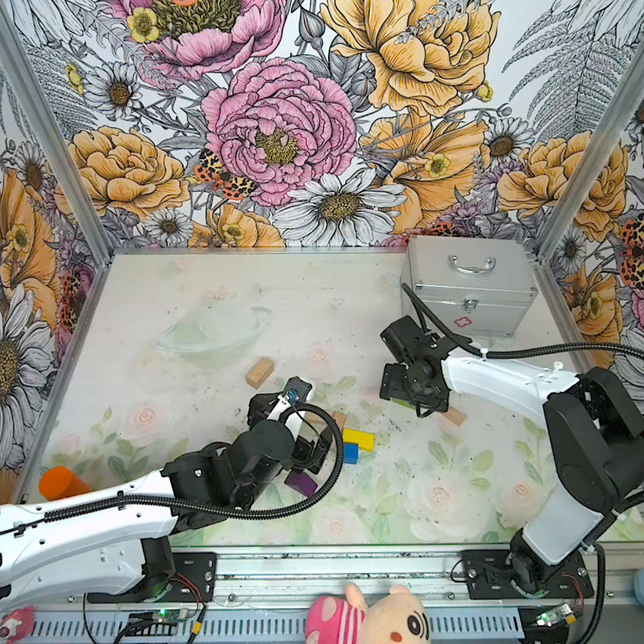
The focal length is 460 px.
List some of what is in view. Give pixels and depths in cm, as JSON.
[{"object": "pink plush pig toy", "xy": [395, 616], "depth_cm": 65.0}, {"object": "aluminium front rail", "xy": [261, 593], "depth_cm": 74.4}]
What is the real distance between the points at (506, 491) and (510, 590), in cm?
16.0
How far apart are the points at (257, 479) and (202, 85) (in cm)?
76.2
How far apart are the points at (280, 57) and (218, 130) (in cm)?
20.7
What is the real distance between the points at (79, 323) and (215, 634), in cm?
76.0
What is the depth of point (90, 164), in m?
1.066
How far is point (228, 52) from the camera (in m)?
0.890
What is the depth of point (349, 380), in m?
0.992
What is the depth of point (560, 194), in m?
1.148
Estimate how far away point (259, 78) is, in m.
0.924
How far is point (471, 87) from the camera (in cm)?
94.1
